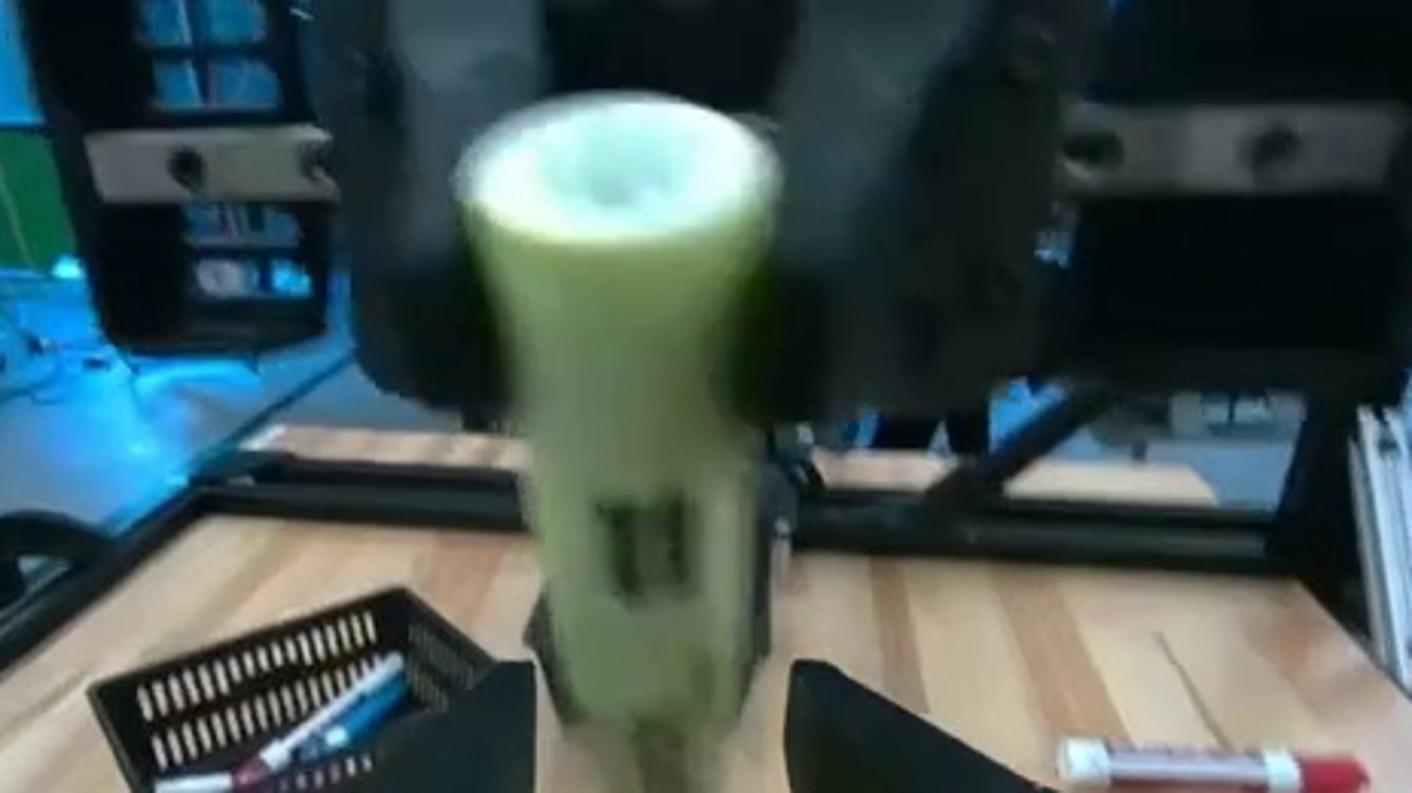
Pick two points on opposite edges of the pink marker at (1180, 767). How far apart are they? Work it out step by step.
Physical size: about 12.4 cm
Edge pixels: (1059, 761), (1366, 778)
Size in the image = sqrt((1366 - 1059)^2 + (778 - 761)^2) = 307 px
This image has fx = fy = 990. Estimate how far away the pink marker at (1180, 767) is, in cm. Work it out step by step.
Distance from the camera = focal length * physical size / size in the image = 990 * 12.4 / 307 = 40.0 cm
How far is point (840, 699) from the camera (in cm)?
9.5
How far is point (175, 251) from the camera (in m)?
0.153
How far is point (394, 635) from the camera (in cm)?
50.1
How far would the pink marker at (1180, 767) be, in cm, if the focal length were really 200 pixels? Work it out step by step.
Distance from the camera = focal length * physical size / size in the image = 200 * 12.4 / 307 = 8.1 cm
